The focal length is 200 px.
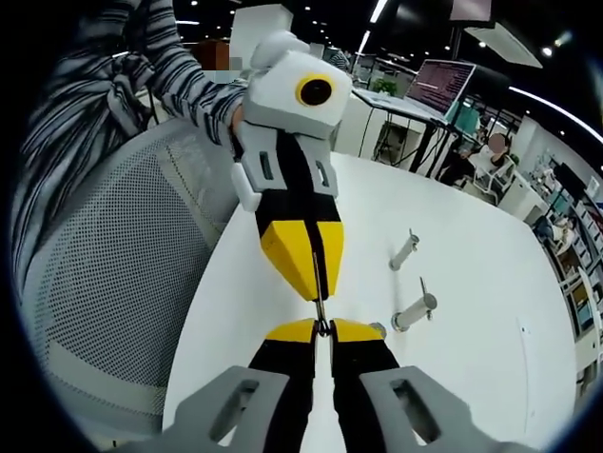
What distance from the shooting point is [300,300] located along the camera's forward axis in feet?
0.728

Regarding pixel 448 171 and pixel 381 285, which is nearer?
pixel 381 285

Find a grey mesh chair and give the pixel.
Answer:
(110, 284)

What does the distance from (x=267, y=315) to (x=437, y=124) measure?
1.997ft

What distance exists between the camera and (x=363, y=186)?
41.2 centimetres

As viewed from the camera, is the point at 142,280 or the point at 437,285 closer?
the point at 142,280

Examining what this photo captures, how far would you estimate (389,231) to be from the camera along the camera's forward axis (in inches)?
12.66

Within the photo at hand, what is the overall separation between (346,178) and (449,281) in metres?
0.294

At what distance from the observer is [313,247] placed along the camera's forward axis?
0.122 metres

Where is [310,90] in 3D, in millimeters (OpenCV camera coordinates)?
(5, -93, 115)

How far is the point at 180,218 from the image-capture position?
0.789 feet

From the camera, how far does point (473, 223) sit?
39.1cm

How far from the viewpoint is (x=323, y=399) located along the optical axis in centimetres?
14.2

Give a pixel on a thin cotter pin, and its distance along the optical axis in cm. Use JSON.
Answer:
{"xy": [319, 288], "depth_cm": 11.2}

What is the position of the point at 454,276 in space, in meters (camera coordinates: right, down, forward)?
(0.259, 0.084, 0.264)

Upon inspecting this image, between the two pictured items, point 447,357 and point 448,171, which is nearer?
point 447,357

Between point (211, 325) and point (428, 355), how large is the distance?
0.260 metres

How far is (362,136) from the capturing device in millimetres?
1795

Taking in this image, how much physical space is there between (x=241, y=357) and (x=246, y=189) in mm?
164
